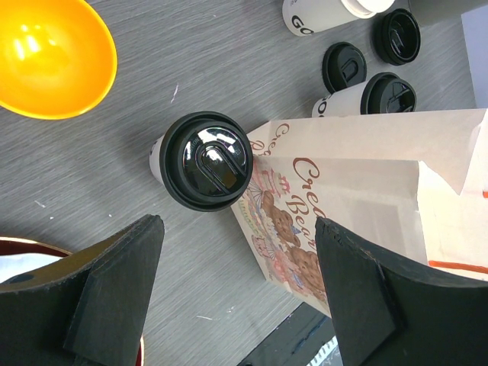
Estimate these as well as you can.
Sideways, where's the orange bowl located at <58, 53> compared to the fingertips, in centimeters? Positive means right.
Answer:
-17.0
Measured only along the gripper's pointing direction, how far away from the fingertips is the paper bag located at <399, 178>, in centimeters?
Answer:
2.7
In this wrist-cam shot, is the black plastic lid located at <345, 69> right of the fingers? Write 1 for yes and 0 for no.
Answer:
1
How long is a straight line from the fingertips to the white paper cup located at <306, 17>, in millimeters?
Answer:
345
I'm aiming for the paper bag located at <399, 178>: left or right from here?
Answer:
right
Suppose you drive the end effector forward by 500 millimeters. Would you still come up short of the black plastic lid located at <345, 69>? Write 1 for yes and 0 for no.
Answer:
0
